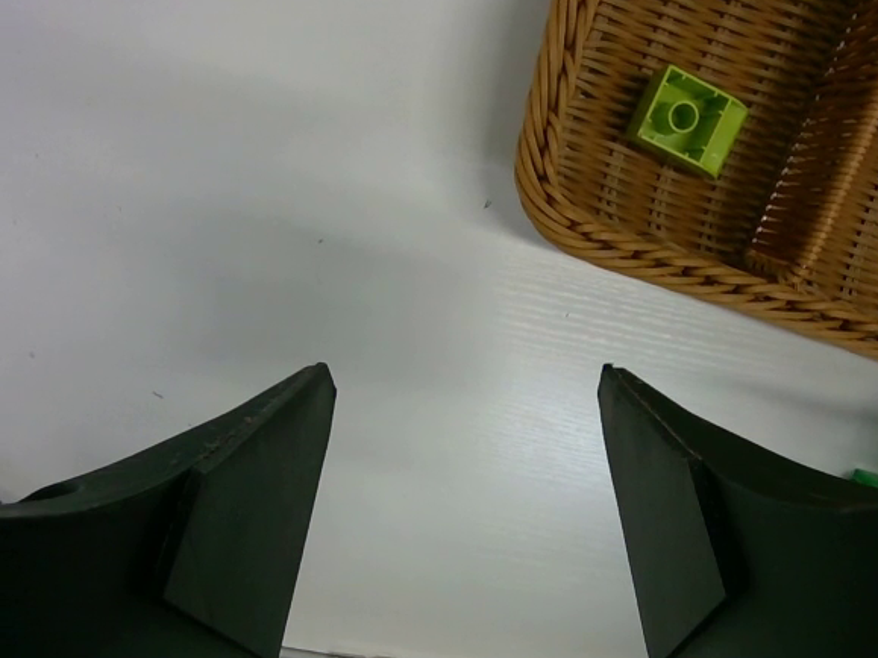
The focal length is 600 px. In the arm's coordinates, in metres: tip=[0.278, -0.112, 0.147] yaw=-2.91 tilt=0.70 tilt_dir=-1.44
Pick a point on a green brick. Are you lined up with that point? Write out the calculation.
Green brick: pixel (686, 119)
Going straight down, the gripper lands at: (450, 290)
Error right in the image ≈ 0.103 m
Error up in the image ≈ 0.078 m
Image right, in the arm's axes = (cos(yaw), sin(yaw)) = (cos(-2.91), sin(-2.91)) = (-0.973, -0.230)
Image up, in the arm's axes = (-sin(yaw), cos(yaw)) = (0.230, -0.973)
Move = error right × image right + error up × image up = 0.103 × (-0.973, -0.230) + 0.078 × (0.230, -0.973) = (-0.082, -0.100) m
Goal = tip + move = (0.278, -0.112) + (-0.082, -0.100) = (0.196, -0.212) m
Length of the move = √((-0.082)² + (-0.100)²) = 0.129 m
Lined up (within 0.02 m)? 0.129 ≥ 0.02, so no
